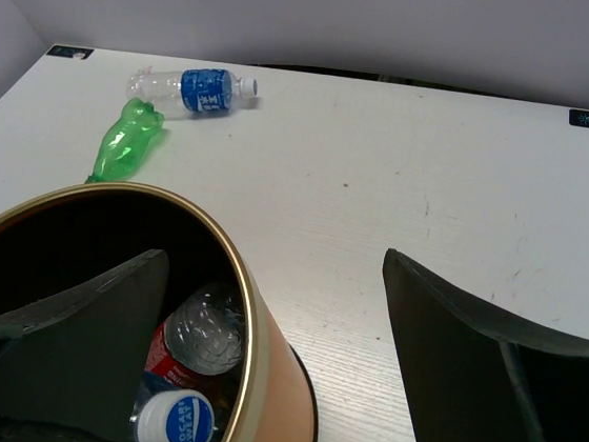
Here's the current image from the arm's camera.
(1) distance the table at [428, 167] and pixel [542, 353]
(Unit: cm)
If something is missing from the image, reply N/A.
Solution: 53.0
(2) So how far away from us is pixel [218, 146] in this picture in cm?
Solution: 63.7
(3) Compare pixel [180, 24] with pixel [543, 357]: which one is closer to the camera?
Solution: pixel [543, 357]
